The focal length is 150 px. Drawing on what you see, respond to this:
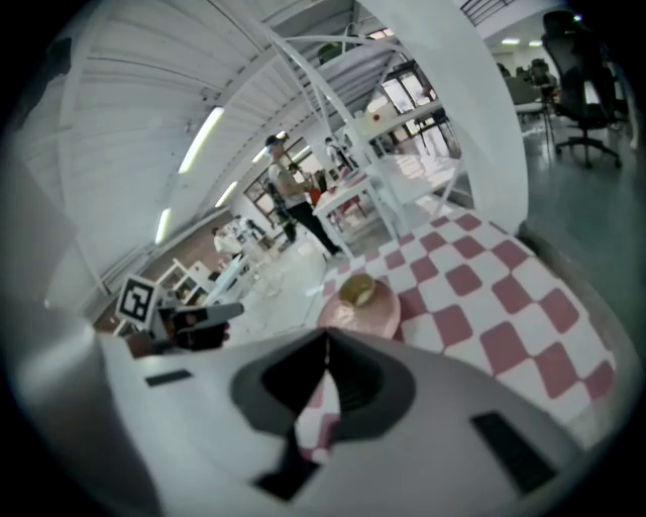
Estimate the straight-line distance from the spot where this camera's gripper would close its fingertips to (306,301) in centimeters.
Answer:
177.0

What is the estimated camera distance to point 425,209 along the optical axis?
137.9cm

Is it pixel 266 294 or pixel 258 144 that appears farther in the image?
pixel 258 144

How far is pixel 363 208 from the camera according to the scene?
9.115ft

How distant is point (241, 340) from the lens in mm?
2002

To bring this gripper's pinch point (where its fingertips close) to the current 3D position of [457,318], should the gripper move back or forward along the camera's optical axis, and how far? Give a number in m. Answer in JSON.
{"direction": "forward", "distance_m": 0.129}

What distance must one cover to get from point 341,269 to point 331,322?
24.2 cm

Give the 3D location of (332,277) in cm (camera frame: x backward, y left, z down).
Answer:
(-61.8, -1.9, 9.7)

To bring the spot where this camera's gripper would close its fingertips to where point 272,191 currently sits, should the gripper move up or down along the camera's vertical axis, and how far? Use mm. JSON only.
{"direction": "up", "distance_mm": 725}

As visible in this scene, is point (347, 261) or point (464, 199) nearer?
point (464, 199)

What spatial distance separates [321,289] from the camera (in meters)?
1.773

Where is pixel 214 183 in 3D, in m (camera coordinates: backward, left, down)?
(-3.648, 3.376, -2.099)

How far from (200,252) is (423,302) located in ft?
19.210

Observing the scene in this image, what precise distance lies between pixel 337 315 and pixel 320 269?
5.569 ft

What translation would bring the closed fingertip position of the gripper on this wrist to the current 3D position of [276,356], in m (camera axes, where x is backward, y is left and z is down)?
(0.045, 0.018, -0.004)

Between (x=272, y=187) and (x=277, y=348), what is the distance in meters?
1.709

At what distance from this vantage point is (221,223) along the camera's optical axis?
500.9 cm

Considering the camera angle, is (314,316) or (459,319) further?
(314,316)

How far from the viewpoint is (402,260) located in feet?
1.491

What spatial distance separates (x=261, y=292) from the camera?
271.4 cm

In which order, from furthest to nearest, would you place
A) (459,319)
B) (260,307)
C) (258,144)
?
(258,144), (260,307), (459,319)

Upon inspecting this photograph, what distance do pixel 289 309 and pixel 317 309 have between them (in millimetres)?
524

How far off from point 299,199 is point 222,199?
4549 mm

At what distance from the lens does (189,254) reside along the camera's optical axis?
12.424ft

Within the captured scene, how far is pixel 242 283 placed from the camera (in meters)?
2.125

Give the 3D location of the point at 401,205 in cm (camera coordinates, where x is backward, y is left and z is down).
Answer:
(-74.9, -39.5, -26.0)

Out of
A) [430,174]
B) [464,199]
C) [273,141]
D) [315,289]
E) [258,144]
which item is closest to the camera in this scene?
[430,174]
